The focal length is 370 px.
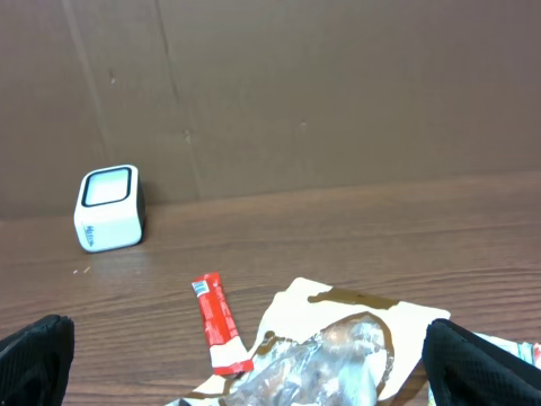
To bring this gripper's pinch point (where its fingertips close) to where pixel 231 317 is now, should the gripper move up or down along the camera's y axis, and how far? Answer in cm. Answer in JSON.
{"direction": "down", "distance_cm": 7.8}

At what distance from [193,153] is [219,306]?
32.2 cm

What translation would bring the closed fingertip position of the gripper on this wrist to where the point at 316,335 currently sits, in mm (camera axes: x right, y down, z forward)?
(43, 75, 210)

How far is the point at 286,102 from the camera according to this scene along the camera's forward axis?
58.0 cm

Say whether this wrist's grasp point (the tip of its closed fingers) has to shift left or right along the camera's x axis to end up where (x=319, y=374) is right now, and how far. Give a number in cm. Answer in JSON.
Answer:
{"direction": "right", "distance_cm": 4.1}

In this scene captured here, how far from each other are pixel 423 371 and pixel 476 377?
0.782ft

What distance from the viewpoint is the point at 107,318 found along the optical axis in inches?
15.41

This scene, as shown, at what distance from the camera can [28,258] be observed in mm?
530

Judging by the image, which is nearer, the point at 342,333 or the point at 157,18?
the point at 342,333

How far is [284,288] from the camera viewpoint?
0.405 metres

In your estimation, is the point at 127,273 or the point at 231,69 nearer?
the point at 127,273

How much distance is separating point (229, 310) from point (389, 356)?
0.160m

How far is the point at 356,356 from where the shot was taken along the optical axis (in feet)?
0.912

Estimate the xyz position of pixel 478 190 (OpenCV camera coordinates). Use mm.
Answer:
(310, -20, 562)

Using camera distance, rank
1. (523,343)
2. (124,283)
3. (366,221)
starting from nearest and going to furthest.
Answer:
(523,343), (124,283), (366,221)

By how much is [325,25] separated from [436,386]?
21.04 inches

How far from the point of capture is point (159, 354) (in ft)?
1.106

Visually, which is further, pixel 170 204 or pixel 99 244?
pixel 170 204

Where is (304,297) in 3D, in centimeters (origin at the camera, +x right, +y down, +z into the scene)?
(3.3, 9.2, 36.0)

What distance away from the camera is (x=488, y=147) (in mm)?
599

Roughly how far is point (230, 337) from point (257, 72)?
398 mm

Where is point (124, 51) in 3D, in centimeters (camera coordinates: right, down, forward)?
(-22.7, -23.6, 55.2)

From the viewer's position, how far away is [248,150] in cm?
61.5

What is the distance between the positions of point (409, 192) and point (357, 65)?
0.686 feet

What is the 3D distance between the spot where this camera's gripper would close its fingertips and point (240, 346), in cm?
24.2

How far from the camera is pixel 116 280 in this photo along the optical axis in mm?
455

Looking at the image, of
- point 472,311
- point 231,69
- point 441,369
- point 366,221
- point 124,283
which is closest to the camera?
point 441,369
